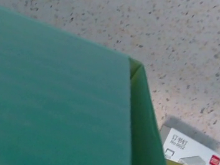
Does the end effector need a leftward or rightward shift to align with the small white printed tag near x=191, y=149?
right
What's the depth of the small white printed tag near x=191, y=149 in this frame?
~198 millimetres
